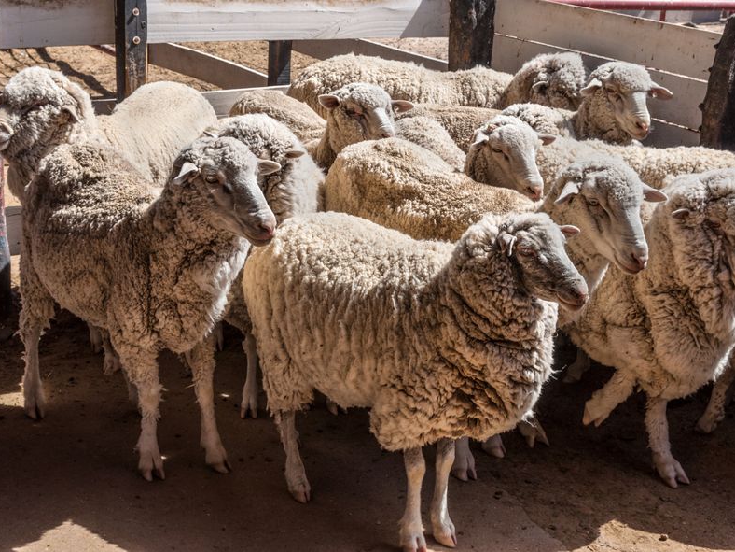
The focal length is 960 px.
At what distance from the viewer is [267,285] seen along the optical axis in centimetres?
479

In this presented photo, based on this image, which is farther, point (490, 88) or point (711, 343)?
point (490, 88)

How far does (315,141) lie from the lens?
6871mm

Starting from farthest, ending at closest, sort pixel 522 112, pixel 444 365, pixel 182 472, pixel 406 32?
pixel 406 32
pixel 522 112
pixel 182 472
pixel 444 365

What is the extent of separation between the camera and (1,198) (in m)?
6.74

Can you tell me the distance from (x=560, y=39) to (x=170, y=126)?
349 centimetres

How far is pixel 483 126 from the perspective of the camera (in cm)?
623

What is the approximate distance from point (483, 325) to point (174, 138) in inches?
132

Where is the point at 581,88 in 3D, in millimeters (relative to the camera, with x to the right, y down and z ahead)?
(1694, -1484, 7593)

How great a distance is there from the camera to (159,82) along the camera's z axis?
731cm

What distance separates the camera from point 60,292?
5.13 metres

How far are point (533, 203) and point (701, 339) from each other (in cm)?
118

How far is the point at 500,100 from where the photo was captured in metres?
7.99

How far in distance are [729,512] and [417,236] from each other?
227 cm

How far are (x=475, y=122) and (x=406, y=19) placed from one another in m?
2.15

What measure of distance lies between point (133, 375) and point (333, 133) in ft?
7.99

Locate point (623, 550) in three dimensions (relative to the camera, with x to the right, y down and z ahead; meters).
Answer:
(1.27, 1.36, 4.77)

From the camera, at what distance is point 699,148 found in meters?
6.39

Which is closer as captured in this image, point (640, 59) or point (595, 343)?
point (595, 343)

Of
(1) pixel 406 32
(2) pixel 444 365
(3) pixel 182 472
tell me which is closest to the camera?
(2) pixel 444 365

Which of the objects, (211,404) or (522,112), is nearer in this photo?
(211,404)

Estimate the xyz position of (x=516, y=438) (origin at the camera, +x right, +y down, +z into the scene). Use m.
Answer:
(0.90, 0.98, 5.79)

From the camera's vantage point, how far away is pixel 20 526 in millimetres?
4466
